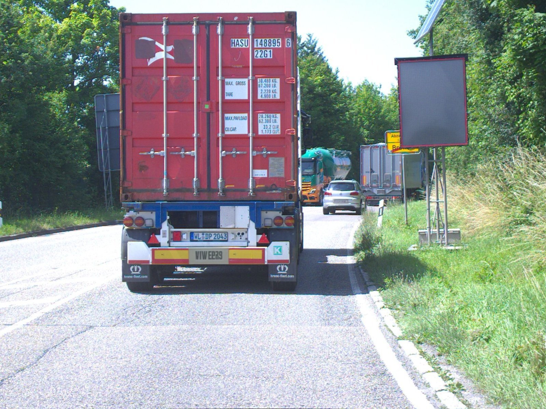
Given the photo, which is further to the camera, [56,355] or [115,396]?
[56,355]

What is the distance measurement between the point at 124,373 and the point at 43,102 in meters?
38.2

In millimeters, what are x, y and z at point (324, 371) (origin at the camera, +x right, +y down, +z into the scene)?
(418, 1346, 9470)

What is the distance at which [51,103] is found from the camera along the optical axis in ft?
153

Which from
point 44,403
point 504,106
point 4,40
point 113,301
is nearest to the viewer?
point 44,403

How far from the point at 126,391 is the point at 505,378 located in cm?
284

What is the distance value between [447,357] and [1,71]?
3590 cm

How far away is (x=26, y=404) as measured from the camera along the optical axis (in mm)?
8013

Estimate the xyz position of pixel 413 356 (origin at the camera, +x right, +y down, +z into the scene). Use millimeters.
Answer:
(1239, 1334, 10332)

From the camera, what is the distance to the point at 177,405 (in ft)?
25.9

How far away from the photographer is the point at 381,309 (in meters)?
14.4

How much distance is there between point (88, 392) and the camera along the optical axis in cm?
844

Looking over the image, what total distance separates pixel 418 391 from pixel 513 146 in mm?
22111

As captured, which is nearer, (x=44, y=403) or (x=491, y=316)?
(x=44, y=403)

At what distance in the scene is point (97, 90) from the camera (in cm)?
5723

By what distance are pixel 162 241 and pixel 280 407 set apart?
25.8ft

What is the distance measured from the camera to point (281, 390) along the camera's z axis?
8.54 metres

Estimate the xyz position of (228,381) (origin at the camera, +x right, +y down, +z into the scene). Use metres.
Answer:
(-0.34, 1.35, 8.94)

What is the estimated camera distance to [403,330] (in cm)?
1222

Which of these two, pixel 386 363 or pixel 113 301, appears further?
pixel 113 301

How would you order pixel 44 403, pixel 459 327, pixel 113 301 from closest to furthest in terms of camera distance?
pixel 44 403, pixel 459 327, pixel 113 301

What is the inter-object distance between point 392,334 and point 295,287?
12.1 ft

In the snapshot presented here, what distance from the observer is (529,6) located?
82.7ft
